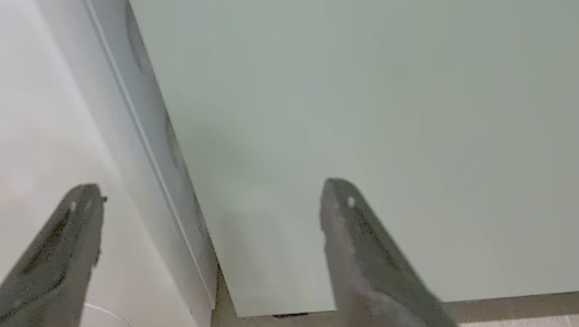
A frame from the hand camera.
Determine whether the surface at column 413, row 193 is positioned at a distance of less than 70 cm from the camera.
yes
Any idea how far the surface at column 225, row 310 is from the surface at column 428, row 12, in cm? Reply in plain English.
~39.4 cm
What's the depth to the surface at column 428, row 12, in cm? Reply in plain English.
Its depth is about 24.9 cm.
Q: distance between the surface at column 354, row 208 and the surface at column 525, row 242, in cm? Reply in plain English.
roughly 33.3 cm
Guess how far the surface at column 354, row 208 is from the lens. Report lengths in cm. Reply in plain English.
I'd say 9.9 cm.
